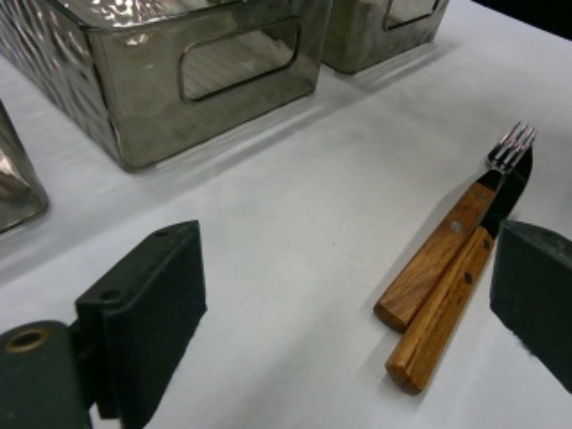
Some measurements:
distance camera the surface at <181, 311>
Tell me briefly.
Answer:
3.4 inches from the camera.
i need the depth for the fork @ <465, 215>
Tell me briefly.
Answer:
About 7.5 inches.
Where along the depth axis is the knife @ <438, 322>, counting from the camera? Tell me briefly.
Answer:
The depth is 6.0 inches.
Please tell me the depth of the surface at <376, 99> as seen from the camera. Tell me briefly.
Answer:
Looks like 11.5 inches.
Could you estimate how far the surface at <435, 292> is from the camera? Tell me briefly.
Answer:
It's roughly 6.5 inches from the lens.
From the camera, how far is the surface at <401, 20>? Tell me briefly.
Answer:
The camera is 12.1 inches from the surface at <401, 20>.
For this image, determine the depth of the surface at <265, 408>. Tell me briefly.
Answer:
It's about 5.5 inches away.
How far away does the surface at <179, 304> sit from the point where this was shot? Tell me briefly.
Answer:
3.3 inches.
